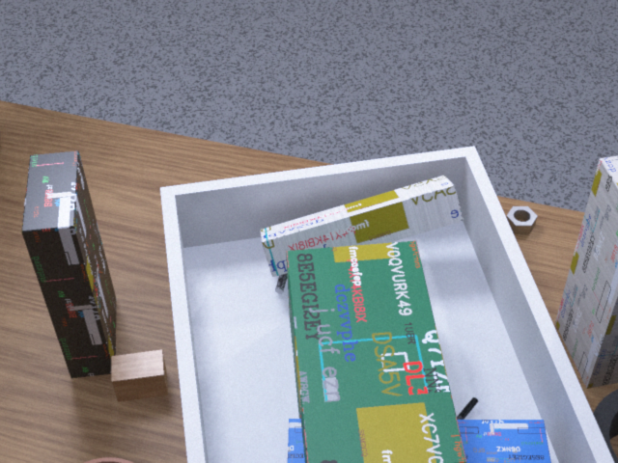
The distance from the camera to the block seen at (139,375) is 31.7 inches.
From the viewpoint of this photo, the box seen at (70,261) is 28.9 inches away.
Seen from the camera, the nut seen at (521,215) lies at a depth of 37.8 inches.
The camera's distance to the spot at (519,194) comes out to 79.8 inches.
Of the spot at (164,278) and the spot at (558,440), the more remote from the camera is the spot at (164,278).
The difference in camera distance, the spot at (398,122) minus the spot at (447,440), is 59.3 inches.
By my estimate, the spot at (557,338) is 30.3 inches from the camera.
